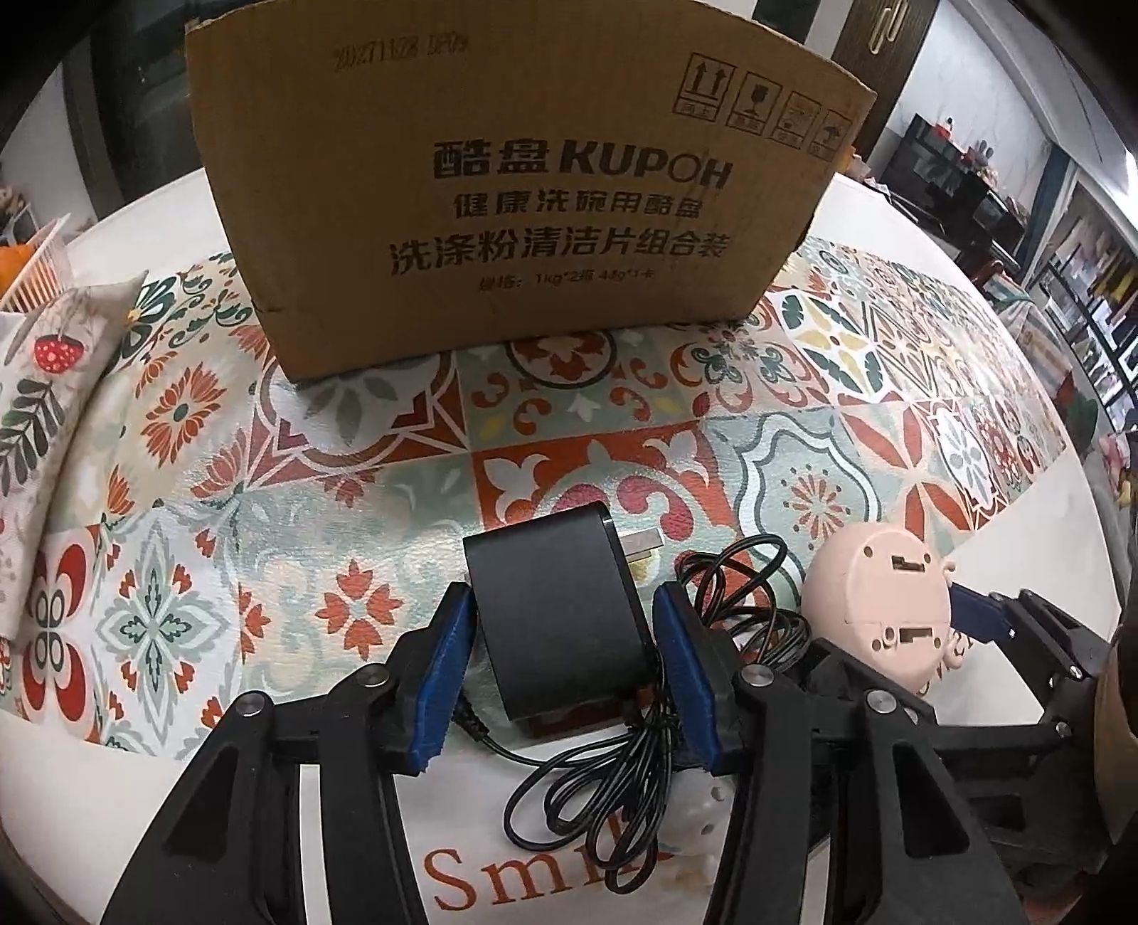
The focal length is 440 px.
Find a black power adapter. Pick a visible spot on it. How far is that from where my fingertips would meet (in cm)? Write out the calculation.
Where the fingertips would meet: pixel (563, 598), depth: about 13.1 cm
Black power adapter: pixel (562, 621), depth: about 10.4 cm
Forward = object depth - fingertip depth = 10.4 - 13.1 = -2.7 cm
Right of the fingertips: about 0.0 cm
Down from the fingertips: about -0.1 cm
Straight-line distance = sqrt(forward^2 + right^2 + down^2) = sqrt((-2.7)^2 + 0.0^2 + (-0.1)^2) = 2.7 cm
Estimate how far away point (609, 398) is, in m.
0.174
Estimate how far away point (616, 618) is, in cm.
10.5
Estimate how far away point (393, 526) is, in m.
0.137
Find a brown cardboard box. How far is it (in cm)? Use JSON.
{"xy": [428, 175], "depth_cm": 9.8}
